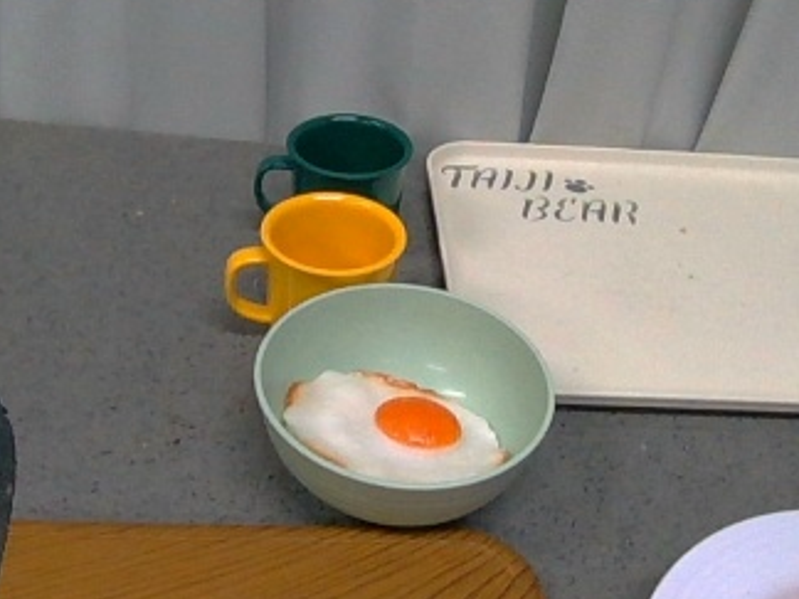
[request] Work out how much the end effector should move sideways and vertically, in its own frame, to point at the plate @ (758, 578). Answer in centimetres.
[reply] Go 16.5 cm right and 24.5 cm down.
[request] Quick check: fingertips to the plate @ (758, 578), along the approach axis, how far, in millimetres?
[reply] 198 mm from the fingertips.
